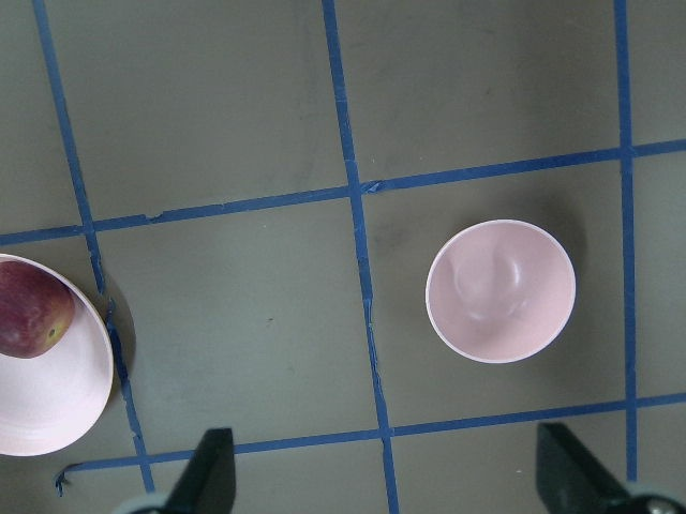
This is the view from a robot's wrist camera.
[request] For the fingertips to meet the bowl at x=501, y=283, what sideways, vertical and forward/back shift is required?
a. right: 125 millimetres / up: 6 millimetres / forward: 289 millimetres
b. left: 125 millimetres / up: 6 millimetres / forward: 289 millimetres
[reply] a.
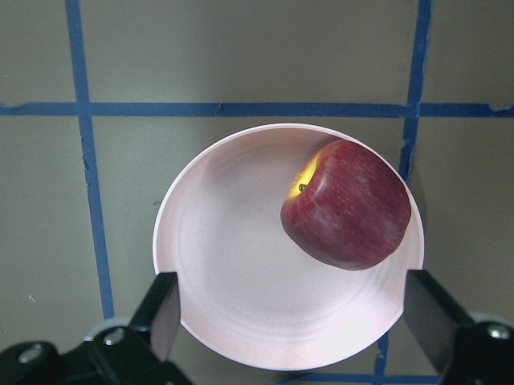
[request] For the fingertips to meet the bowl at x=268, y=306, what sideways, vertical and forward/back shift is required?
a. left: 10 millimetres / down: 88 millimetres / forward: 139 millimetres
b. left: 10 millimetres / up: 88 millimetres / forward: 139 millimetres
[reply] a.
